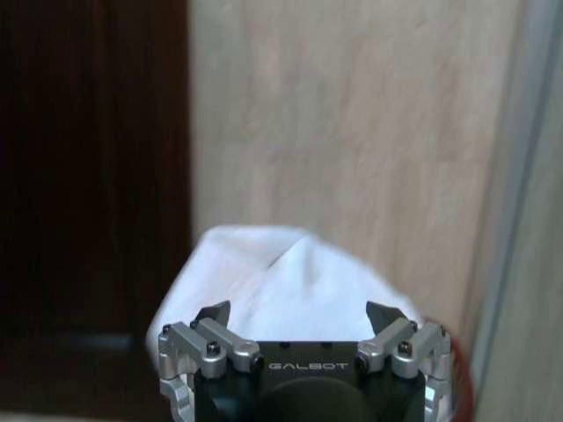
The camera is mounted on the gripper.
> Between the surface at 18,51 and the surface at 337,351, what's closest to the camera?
the surface at 337,351
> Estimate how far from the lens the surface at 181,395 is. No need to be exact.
6 inches
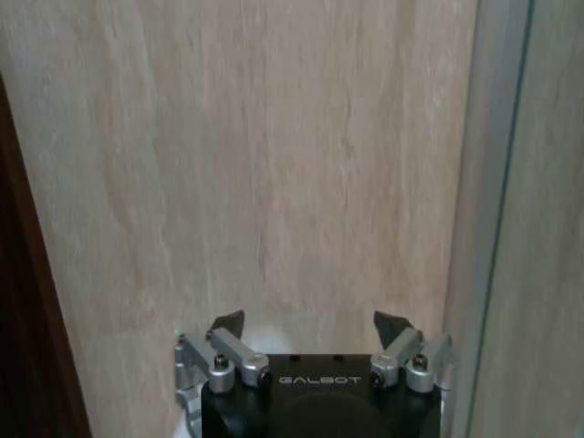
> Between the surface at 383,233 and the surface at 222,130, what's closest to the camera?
the surface at 222,130
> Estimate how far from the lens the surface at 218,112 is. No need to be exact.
13 inches
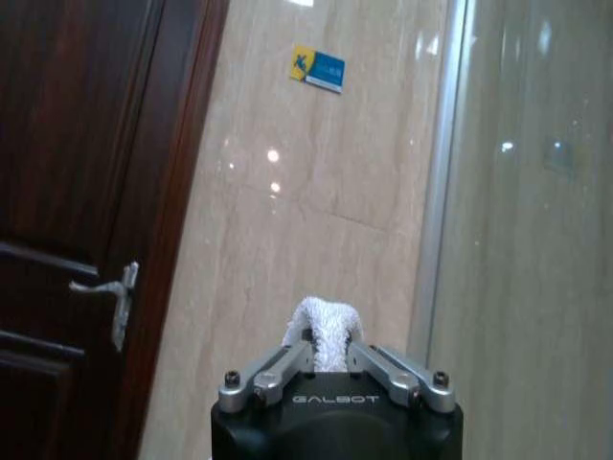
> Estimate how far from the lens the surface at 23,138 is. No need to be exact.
28 inches
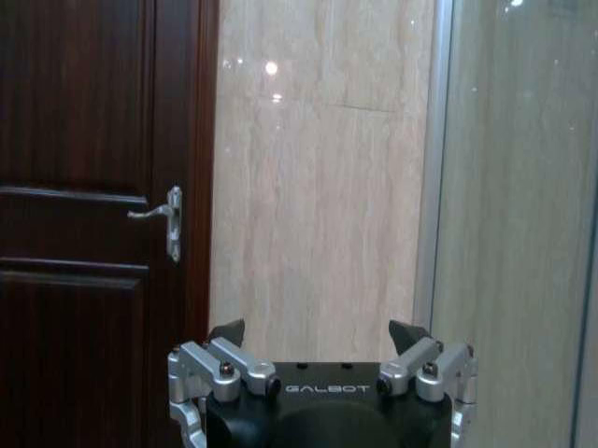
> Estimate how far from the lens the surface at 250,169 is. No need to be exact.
29 inches
